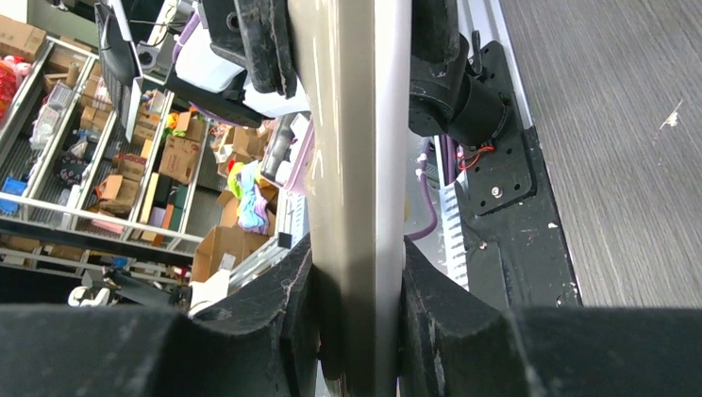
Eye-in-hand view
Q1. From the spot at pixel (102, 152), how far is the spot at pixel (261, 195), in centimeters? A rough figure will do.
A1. Best guess: 171cm.

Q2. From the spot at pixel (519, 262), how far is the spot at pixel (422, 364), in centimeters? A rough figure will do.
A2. Best guess: 32cm.

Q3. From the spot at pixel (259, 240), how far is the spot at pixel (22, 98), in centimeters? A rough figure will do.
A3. Best guess: 231cm.

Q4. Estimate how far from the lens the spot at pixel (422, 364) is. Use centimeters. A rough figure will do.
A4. It's 7cm away.

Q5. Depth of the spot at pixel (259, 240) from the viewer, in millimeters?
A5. 2747mm from the camera.

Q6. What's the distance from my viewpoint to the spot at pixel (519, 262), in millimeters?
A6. I'd estimate 354mm.

